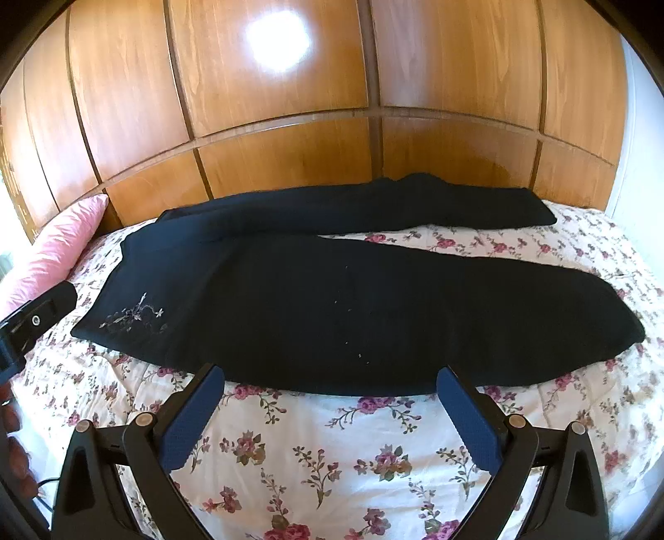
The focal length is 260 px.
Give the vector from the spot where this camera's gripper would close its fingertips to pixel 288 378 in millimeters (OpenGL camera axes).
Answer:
(-38, -39, -74)

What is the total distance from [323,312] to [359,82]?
1.346 ft

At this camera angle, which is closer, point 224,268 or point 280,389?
point 280,389

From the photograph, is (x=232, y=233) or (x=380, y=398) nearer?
(x=380, y=398)

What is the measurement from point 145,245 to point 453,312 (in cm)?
49.7

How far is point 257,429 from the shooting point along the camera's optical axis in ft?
0.576

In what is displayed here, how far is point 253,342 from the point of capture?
23.2cm

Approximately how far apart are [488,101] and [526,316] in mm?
420

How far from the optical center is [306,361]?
0.213m

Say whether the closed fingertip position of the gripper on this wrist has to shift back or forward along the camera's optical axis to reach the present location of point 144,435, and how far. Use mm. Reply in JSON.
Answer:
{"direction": "back", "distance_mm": 77}

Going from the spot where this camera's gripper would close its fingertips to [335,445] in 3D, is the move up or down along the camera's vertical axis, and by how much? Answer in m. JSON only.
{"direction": "down", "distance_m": 0.079}

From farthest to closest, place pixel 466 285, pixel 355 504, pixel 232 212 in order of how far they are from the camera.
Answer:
1. pixel 232 212
2. pixel 466 285
3. pixel 355 504

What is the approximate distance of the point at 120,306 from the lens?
0.295 meters

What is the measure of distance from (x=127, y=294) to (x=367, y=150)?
0.505m

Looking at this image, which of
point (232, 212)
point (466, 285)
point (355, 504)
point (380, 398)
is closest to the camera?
point (355, 504)

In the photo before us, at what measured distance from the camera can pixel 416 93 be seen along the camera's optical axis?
348 millimetres

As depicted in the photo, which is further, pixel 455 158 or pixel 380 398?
pixel 455 158

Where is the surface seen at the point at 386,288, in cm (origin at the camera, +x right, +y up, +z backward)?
(5.7, -0.1, -26.2)

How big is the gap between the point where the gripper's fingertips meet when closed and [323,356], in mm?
89

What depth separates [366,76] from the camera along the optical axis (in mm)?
337

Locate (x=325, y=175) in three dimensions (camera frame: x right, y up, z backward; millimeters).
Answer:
(-13, 232, -489)

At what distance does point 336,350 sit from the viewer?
21.8cm

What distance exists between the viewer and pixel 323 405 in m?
0.187

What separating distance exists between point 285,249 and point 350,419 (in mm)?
225

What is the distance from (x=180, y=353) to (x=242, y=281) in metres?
0.113

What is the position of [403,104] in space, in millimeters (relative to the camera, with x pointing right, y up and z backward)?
(132, 339, -369)

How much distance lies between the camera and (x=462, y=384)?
87mm
